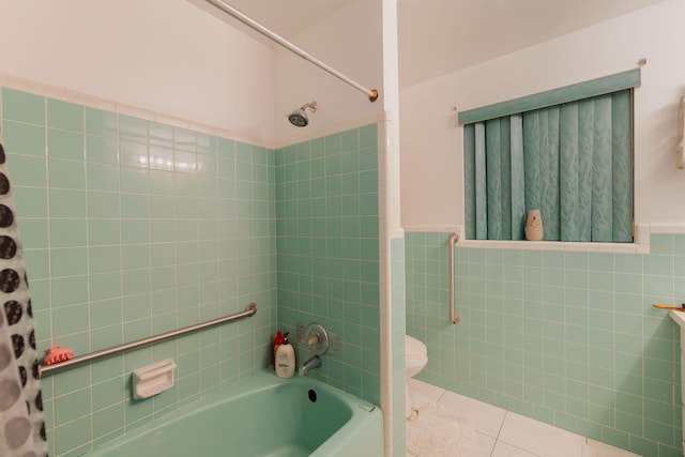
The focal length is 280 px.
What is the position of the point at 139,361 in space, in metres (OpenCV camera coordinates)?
(-0.82, 0.54, 1.13)

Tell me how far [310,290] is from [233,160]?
794 millimetres

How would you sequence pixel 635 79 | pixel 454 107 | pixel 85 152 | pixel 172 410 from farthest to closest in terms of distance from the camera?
pixel 454 107 > pixel 635 79 > pixel 172 410 > pixel 85 152

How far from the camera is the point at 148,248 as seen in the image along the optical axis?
1.17 meters

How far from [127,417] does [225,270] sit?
67 cm

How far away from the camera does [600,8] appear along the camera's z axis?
4.84 ft

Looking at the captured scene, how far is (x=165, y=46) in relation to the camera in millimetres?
1221

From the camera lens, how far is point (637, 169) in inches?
59.9

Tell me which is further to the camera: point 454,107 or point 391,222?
point 454,107

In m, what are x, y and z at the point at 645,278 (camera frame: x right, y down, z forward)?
(1.59, 0.26, 1.47)

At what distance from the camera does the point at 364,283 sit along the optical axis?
1.29 meters

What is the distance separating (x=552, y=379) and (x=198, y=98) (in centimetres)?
255

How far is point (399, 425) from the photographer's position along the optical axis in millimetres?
1317

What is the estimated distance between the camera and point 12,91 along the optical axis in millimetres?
893

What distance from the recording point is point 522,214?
1.89m

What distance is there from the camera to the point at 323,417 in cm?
134

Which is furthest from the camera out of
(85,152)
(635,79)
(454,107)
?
(454,107)

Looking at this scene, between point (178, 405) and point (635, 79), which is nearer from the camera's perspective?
point (178, 405)

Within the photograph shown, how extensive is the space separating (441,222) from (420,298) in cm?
62

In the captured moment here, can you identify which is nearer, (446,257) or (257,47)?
(257,47)

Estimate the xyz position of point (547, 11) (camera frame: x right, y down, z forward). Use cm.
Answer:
(110, -116, 150)

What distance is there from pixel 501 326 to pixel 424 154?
137 centimetres

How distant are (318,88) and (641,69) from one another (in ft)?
5.64
